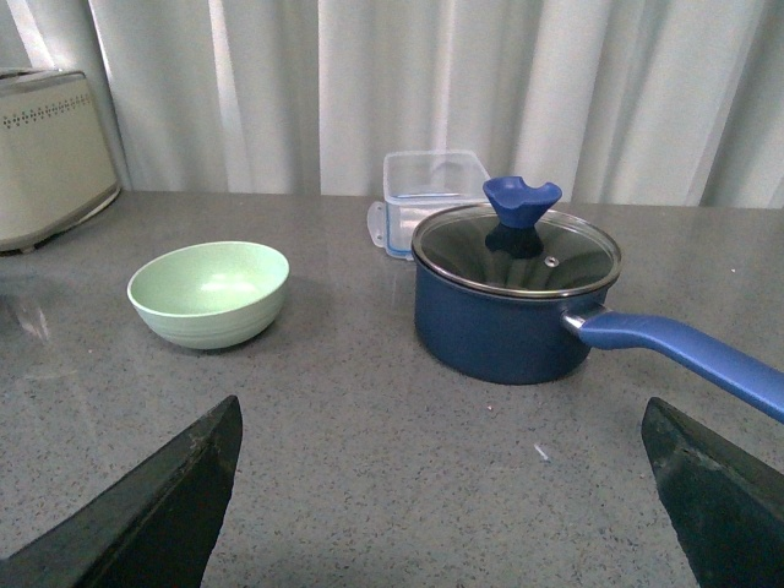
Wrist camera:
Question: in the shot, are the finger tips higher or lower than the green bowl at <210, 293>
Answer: lower

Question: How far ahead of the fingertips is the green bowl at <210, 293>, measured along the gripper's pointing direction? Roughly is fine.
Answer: 346 mm

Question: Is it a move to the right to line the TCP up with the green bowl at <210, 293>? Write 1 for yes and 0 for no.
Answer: 0

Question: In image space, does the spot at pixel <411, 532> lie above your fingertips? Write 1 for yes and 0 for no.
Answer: 0

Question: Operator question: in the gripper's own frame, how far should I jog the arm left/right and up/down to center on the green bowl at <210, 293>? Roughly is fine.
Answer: 191 mm left, 167 mm down

